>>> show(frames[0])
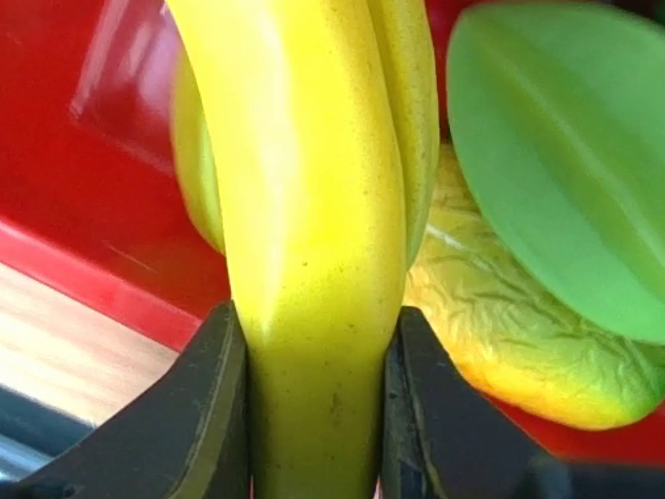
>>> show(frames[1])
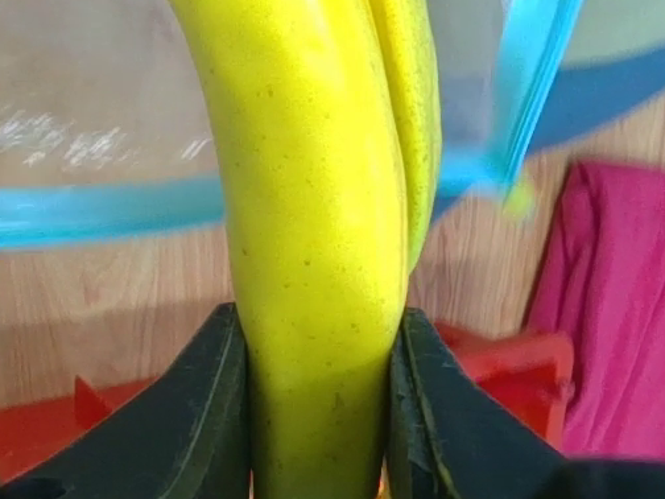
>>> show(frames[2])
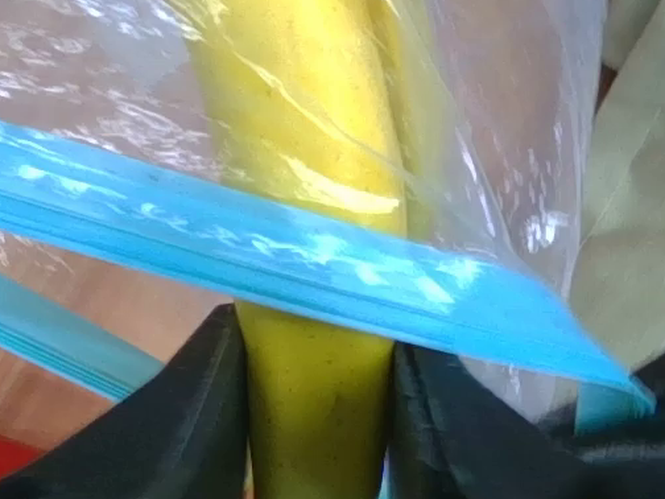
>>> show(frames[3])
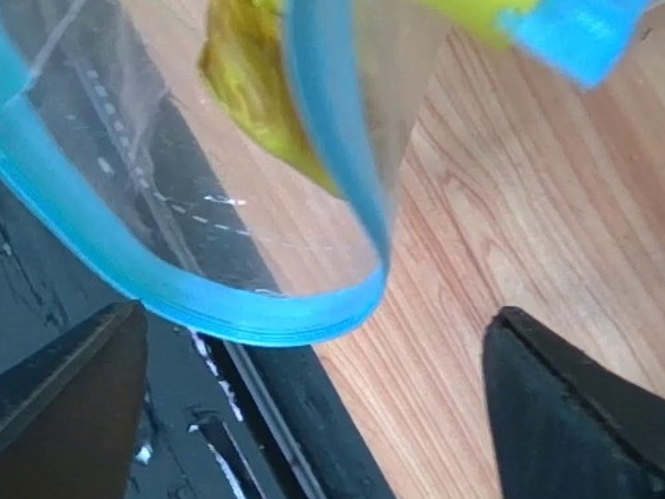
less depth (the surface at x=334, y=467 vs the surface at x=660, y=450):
The surface at x=660, y=450
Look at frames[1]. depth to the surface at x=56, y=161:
31.4 cm
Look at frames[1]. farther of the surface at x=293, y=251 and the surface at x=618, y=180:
The surface at x=618, y=180
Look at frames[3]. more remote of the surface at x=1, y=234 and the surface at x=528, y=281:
The surface at x=1, y=234
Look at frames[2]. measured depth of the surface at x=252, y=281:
10.8 cm
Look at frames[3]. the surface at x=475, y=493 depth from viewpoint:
28.5 cm
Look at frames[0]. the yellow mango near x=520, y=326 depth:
22.8 cm
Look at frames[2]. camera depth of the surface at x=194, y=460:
8.4 cm
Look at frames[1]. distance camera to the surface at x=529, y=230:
51.2 cm
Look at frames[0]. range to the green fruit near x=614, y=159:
19.9 cm
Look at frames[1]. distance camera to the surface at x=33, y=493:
7.5 cm
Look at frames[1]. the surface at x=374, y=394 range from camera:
12.4 cm
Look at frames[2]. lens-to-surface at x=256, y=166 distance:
11.0 cm
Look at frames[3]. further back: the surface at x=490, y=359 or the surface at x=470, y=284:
The surface at x=470, y=284
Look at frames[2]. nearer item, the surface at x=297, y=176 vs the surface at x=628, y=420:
The surface at x=297, y=176
